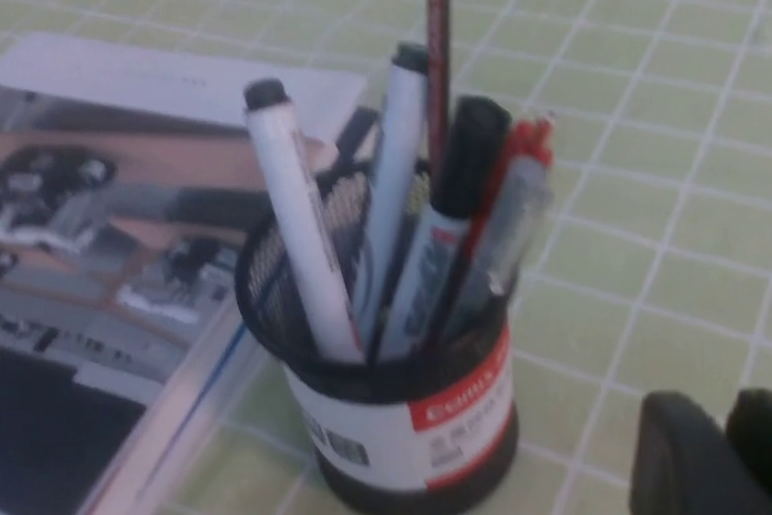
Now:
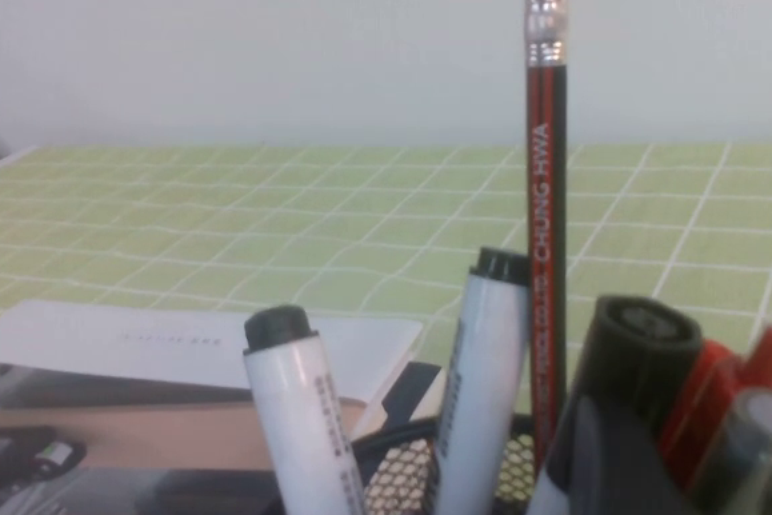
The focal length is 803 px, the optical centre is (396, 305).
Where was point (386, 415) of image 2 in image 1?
[338, 152]
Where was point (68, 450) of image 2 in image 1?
[102, 166]
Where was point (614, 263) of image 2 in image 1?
[536, 16]
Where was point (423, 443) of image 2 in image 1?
[361, 174]
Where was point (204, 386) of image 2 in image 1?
[199, 122]
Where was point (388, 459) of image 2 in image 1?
[338, 184]
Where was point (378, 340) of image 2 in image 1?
[332, 92]
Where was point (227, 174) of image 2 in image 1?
out of view
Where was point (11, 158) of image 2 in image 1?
out of view
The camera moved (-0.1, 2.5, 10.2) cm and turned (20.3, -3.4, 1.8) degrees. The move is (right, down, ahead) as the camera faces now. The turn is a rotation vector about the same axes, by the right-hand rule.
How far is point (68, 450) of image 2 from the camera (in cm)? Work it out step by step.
Match in image 1: (102, 166)
Lens distortion: small
Corrected for the turn = (102, 166) rotated by (-20.3, 3.4, -1.8) degrees = (155, 462)
Disparity in x = 155 - 68 = 87 px
Pixels from centre = 155 - 396 = -241 px
Depth = (focal length * move right - pixels from centre * move ahead) / disparity = (803 * (-0.1) - (-241) * 10.2) / 87 = (-80.3 - (-2458.2)) / 87 = 2377.9 / 87 = 27.3 cm
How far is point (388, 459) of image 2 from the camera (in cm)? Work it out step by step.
Match in image 1: (338, 184)
Lens distortion: small
Corrected for the turn = (338, 184) rotated by (-20.3, 3.4, -1.8) degrees = (387, 473)
Disparity in y = 473 - 459 = 14 px
Pixels from centre = 473 - 305 = 168 px
Depth = (focal length * move down - pixels from centre * move ahead) / disparity = (803 * 2.5 - 168 * 10.2) / 14 = (2007.5 - 1713.6) / 14 = 293.9 / 14 = 21.0 cm
